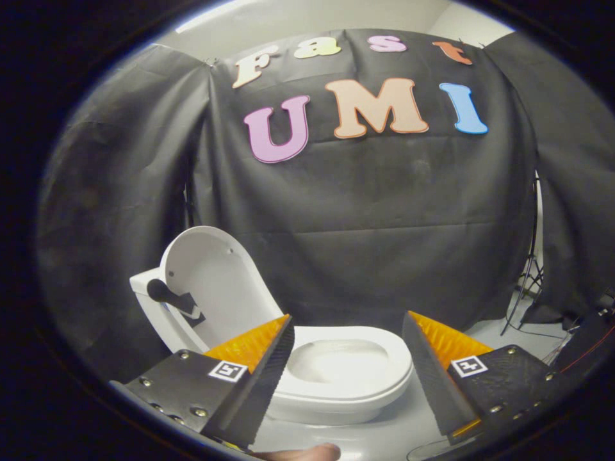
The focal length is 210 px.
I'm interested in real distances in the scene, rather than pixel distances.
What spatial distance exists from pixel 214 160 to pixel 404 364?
1127 mm

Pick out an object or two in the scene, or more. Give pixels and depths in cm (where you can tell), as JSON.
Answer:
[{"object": "red wire", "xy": [593, 348]}, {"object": "thin tripod stand", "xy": [530, 282]}, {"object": "white toilet", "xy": [344, 390], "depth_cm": 30.3}, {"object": "toilet lid", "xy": [216, 282], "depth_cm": 51.7}, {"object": "pale grey floor", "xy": [382, 435]}, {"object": "tank", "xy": [142, 285]}]

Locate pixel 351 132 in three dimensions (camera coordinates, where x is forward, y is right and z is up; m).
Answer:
(0.691, 0.144, 0.422)

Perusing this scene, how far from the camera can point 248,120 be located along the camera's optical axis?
839mm

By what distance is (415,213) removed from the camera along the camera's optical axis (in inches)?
26.44

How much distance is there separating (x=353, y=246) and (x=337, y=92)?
0.718 m

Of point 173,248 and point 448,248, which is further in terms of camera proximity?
point 448,248

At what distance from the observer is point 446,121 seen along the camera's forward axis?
577 millimetres

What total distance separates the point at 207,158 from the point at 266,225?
499 mm

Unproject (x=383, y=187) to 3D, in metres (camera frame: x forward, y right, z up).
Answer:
(0.703, 0.266, 0.181)

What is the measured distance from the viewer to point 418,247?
67.6 centimetres

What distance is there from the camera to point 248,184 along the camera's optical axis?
0.879 meters

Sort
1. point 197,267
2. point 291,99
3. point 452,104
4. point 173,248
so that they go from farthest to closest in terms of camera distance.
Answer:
1. point 291,99
2. point 452,104
3. point 197,267
4. point 173,248

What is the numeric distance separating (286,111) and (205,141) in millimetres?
441

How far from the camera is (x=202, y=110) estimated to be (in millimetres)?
844

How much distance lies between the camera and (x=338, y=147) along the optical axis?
2.387ft

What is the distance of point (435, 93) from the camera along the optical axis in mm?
558
